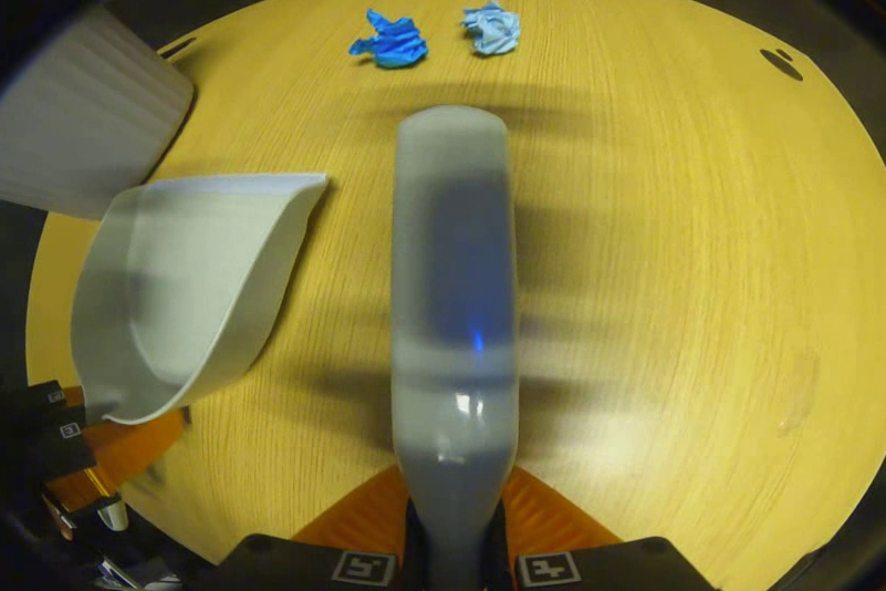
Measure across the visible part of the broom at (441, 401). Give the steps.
True size ≈ 3.5 cm
Edges: (392, 401), (518, 401)
Size in the image = 518 − 392 = 126 px
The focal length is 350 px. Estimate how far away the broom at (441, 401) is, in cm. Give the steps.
Distance from the camera = focal length × true size / size in the image = 350 × 3.5 / 126 = 9.7 cm
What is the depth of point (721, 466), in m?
0.136
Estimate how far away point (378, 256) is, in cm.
17.1
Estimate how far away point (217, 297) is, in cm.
18.1
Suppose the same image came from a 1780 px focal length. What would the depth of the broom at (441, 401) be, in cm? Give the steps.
Distance from the camera = focal length × true size / size in the image = 1780 × 3.5 / 126 = 49.4 cm
